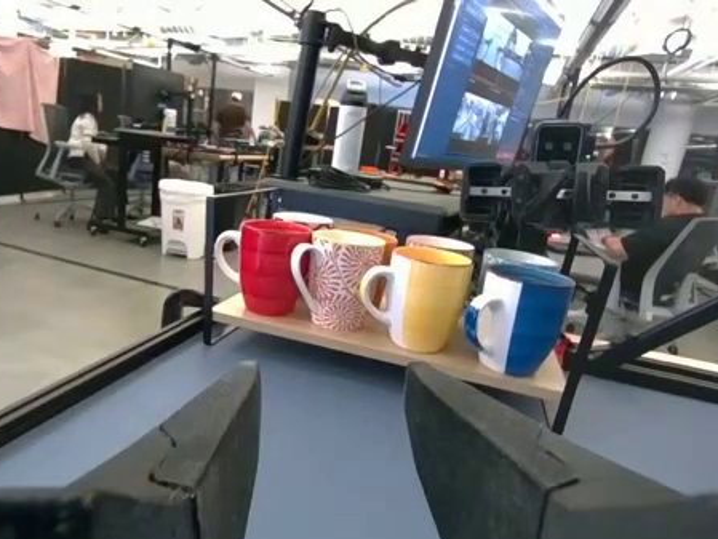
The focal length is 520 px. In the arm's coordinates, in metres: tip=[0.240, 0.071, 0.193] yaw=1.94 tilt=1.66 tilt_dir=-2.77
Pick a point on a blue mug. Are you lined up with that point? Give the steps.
Blue mug: at (515, 314)
Going straight down, the gripper lands: below the image
Offset right in the image ≈ 0.222 m
Offset up in the image ≈ 0.379 m
Image right, in the arm's axes = (cos(yaw), sin(yaw)) = (cos(1.94), sin(1.94)) = (-0.361, 0.933)
Image up, in the arm's axes = (-sin(yaw), cos(yaw)) = (-0.933, -0.361)
Move = offset right × image right + offset up × image up = 0.222 × (-0.361, 0.933) + 0.379 × (-0.933, -0.361) = (-0.434, 0.070) m
Goal = tip + move = (0.240, 0.071) + (-0.434, 0.070) = (-0.194, 0.141) m
Distance to move = √((-0.434)² + 0.070²) = 0.440 m
Lined up (within 0.02 m)? 0.440 ≥ 0.02, so no
